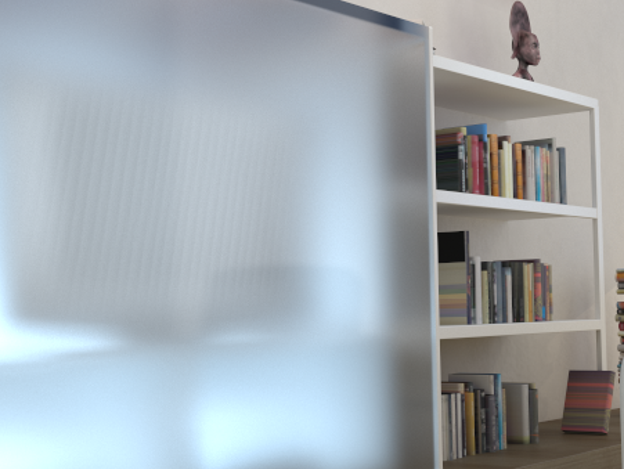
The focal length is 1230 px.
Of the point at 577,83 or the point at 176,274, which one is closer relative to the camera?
the point at 176,274

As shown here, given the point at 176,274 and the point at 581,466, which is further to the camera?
the point at 581,466

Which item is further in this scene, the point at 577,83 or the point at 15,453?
the point at 577,83

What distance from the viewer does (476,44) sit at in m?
5.27

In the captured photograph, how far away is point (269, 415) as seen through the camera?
3.11m

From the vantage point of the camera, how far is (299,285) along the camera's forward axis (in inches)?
127

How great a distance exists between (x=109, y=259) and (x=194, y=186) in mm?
319

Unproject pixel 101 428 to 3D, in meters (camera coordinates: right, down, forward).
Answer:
(-0.46, 0.42, 2.70)

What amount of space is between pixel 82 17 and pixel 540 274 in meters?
2.56

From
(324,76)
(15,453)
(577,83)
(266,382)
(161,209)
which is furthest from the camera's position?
(577,83)

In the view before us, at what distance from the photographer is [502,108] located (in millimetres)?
5075

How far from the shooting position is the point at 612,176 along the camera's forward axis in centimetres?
622

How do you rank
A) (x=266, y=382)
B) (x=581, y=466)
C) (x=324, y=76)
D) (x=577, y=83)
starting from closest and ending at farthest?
(x=266, y=382) → (x=324, y=76) → (x=581, y=466) → (x=577, y=83)

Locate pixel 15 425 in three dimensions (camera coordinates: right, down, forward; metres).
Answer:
(-0.60, 0.39, 2.53)

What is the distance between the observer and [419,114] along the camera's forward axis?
12.2 ft

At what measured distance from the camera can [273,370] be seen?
3.13 m

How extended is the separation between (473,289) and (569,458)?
69cm

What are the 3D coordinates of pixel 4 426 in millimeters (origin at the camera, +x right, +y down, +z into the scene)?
(-616, 387, 2505)

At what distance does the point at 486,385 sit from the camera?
449 centimetres

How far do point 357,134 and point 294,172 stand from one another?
31 centimetres

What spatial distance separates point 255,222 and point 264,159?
6.5 inches

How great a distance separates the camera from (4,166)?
2.54 m

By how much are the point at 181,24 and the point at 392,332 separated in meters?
1.12
